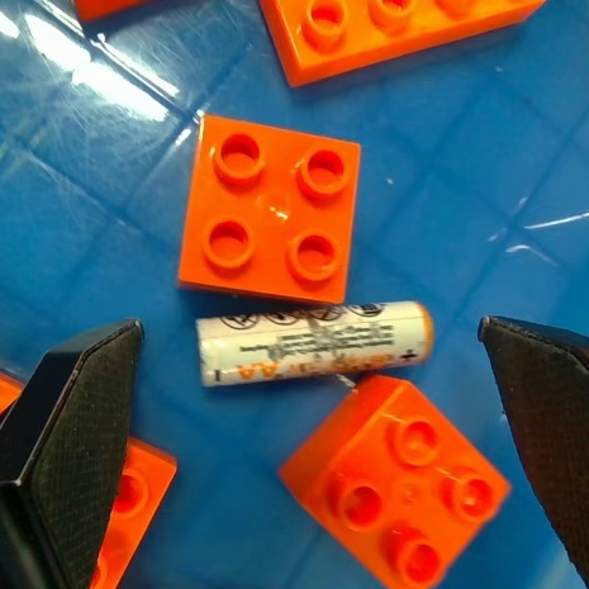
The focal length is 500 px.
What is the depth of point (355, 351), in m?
0.10
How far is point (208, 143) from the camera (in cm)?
9.5
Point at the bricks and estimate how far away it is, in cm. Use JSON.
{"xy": [271, 210], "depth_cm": 9.7}
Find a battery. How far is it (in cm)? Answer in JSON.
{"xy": [313, 342], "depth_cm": 10.2}
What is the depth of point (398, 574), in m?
0.10
